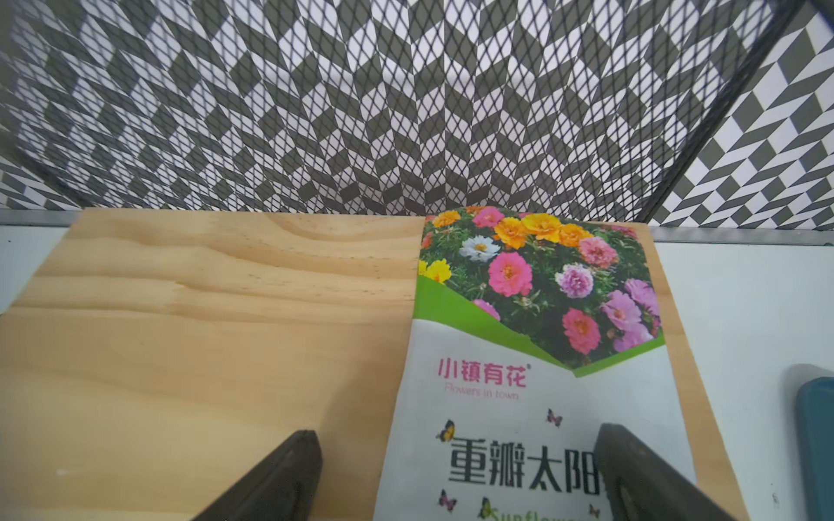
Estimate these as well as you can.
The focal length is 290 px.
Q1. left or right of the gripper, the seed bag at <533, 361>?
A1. right

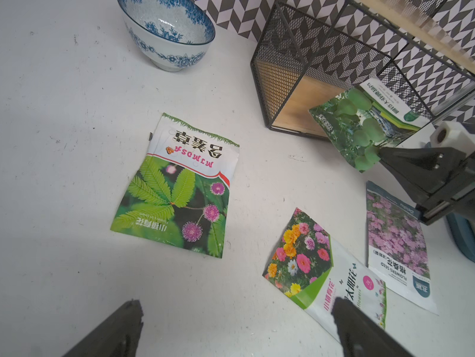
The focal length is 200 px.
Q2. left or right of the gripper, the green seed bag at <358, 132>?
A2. right

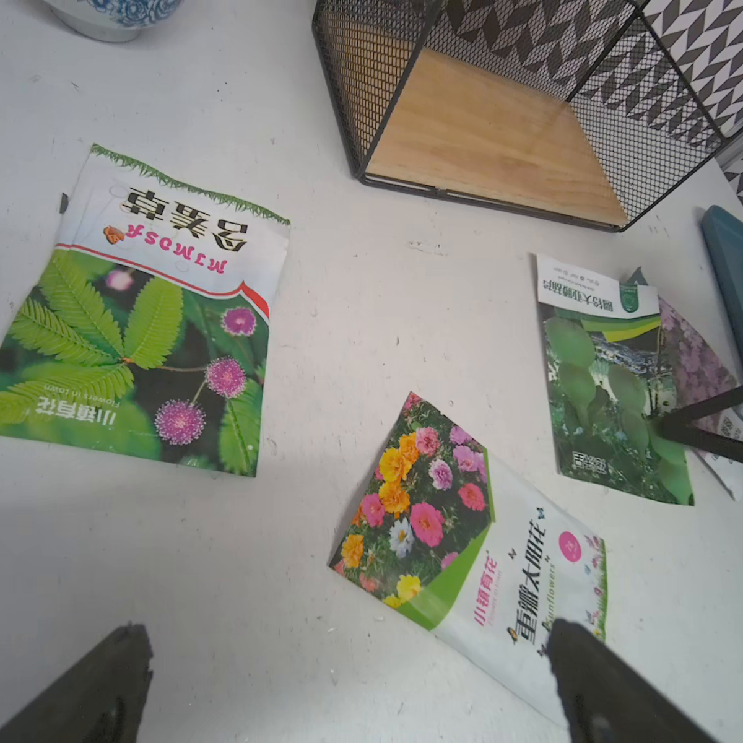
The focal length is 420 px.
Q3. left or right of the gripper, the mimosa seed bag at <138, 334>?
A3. left

